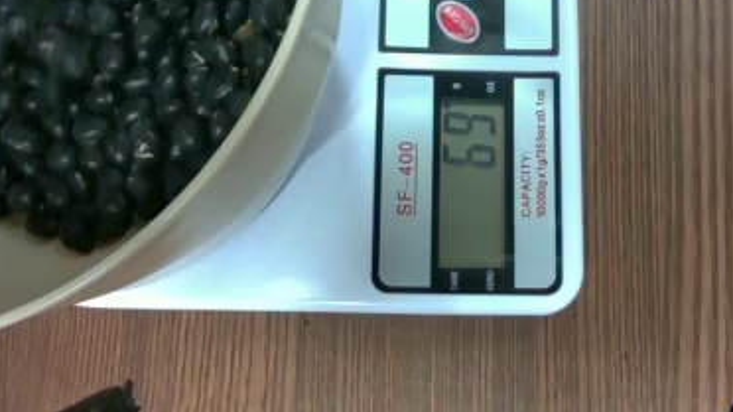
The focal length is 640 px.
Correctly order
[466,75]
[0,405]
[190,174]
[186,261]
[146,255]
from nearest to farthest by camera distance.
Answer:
[146,255] → [186,261] → [190,174] → [466,75] → [0,405]

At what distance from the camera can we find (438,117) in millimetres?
194

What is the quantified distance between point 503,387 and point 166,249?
0.385ft

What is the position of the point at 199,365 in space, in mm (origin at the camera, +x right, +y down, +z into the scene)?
(-54, 53, 221)

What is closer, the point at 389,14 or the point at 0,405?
the point at 389,14

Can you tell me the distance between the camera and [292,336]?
21.5 cm

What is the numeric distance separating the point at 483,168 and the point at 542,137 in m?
0.021

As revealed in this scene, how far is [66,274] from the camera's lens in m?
0.181

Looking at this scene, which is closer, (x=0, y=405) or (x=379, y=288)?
(x=379, y=288)

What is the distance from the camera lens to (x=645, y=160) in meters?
0.198

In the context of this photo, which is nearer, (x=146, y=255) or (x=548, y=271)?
(x=146, y=255)

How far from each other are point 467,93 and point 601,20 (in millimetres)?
57

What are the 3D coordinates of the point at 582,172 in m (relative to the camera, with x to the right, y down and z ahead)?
(0.070, -0.011, 0.201)

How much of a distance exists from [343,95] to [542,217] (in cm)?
7.1

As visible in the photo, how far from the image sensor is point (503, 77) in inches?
7.62

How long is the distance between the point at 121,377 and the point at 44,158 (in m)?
0.080

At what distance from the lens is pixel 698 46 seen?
0.653ft

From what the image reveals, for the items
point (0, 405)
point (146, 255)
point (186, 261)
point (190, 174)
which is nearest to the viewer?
point (146, 255)

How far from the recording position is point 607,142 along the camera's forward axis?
0.201 meters

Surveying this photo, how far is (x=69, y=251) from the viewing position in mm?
186

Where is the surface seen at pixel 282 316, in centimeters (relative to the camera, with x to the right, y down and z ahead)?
(-2.7, 3.6, 21.7)

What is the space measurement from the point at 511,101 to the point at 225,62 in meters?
0.083

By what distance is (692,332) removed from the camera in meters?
0.187
